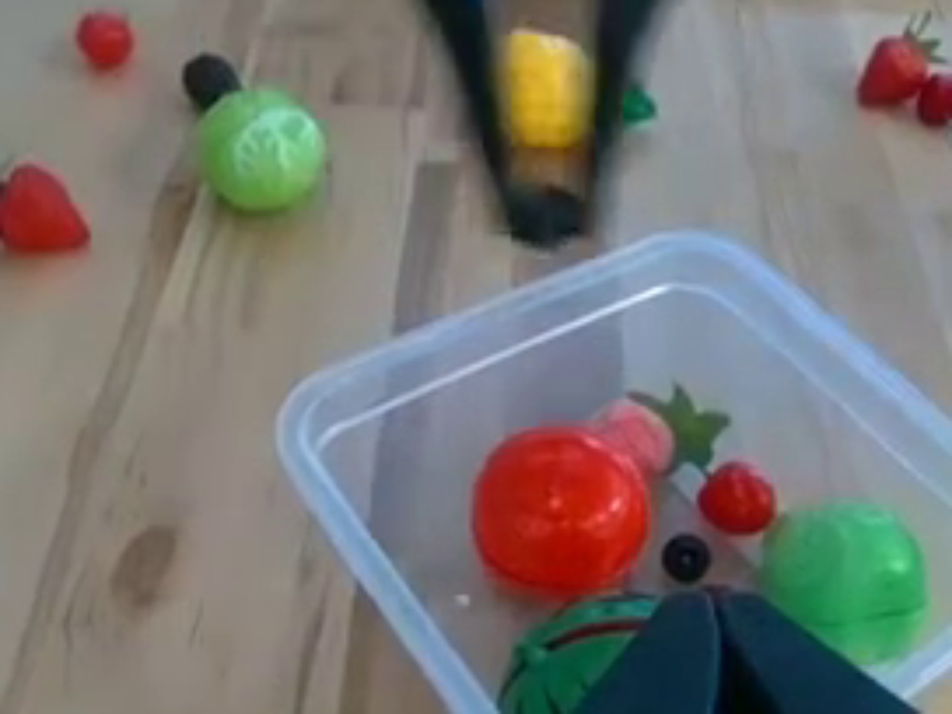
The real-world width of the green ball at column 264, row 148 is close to 2 in.
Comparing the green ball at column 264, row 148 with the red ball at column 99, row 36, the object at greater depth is the red ball.
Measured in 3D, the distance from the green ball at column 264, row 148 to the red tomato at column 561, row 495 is 9 in.
